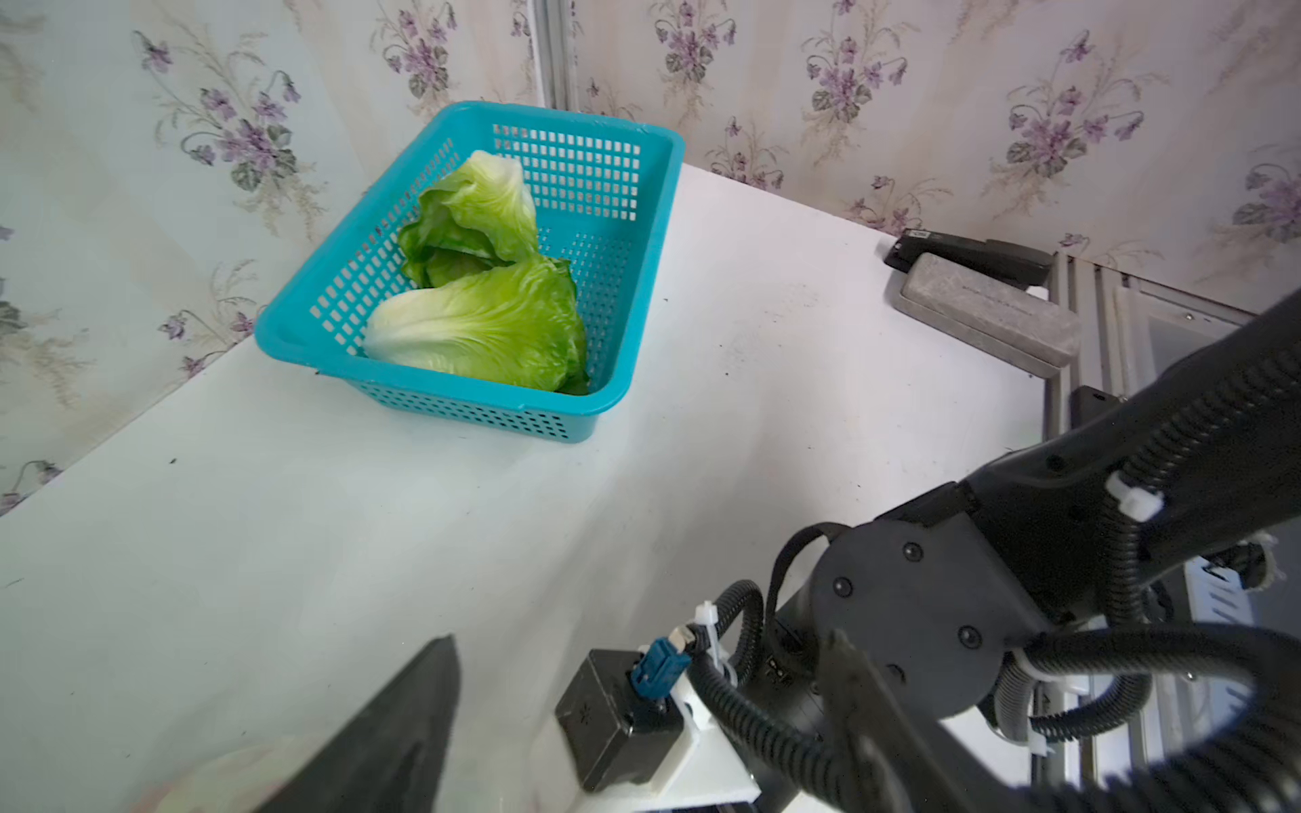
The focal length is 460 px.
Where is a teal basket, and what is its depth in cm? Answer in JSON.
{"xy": [603, 167], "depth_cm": 51.2}
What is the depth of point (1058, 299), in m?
0.525
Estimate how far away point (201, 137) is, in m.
0.391
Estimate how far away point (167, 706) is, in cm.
28.1
